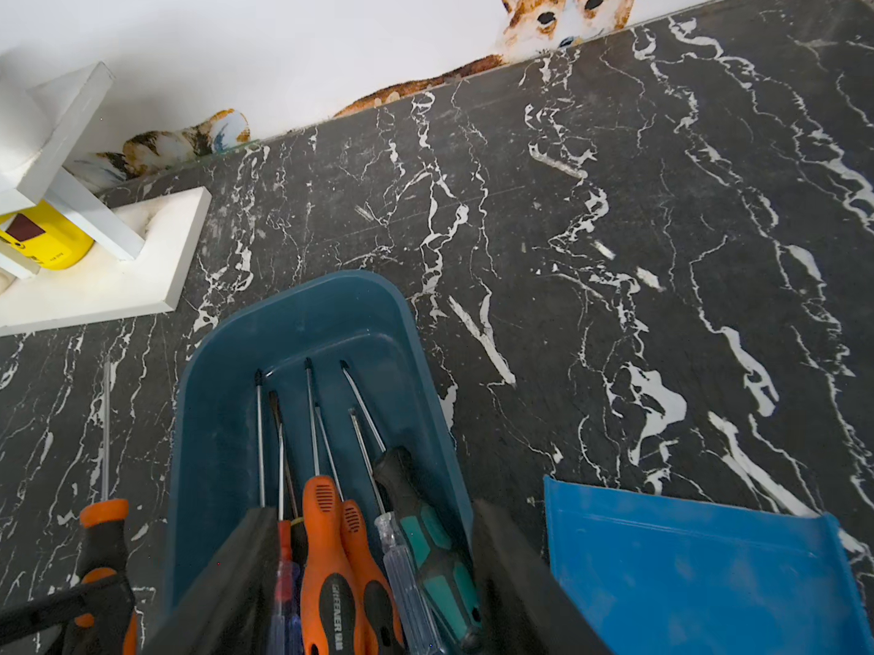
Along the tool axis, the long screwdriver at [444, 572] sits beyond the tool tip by 6.8 centimeters.
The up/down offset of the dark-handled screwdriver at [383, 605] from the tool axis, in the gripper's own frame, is 15.1 centimeters down.
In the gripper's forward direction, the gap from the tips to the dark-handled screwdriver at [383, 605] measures 6.6 centimeters.
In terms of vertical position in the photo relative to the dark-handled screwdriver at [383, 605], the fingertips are further up.
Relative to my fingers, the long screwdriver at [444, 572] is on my right.
